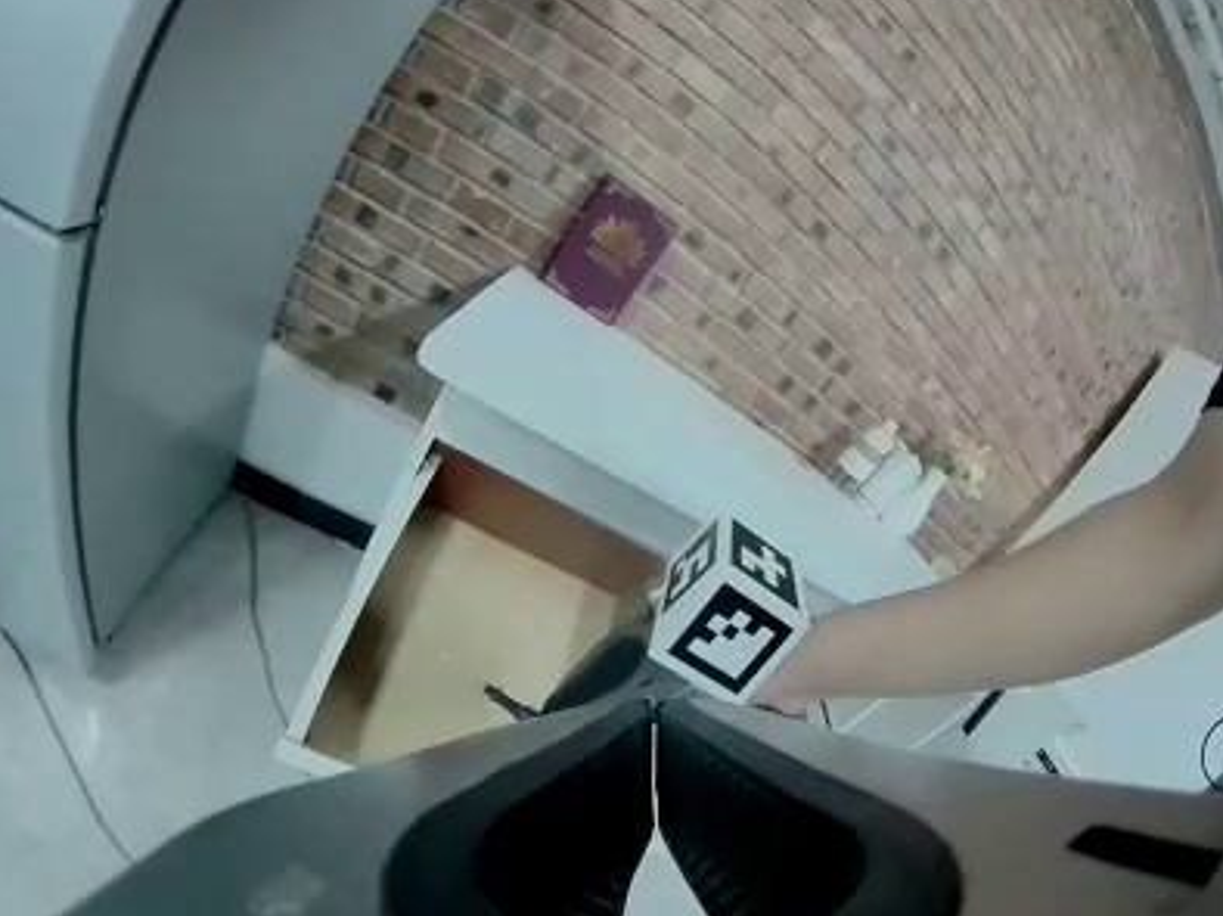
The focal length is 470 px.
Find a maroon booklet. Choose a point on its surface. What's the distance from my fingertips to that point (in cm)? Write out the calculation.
Where the fingertips would meet: pixel (678, 690), depth ≈ 11.0 cm
Maroon booklet: pixel (616, 240), depth ≈ 76.4 cm
Ahead = object depth - fingertip depth = 76.4 - 11.0 = 65.4 cm
Right of the fingertips ≈ -6.0 cm
Down from the fingertips ≈ -46.2 cm
Distance = √(ahead² + right² + down²) = √(65.4² + (-6.0)² + (-46.2)²) = 80.3 cm
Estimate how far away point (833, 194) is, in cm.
81.0
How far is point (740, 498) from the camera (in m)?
0.535
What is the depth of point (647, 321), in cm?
89.4
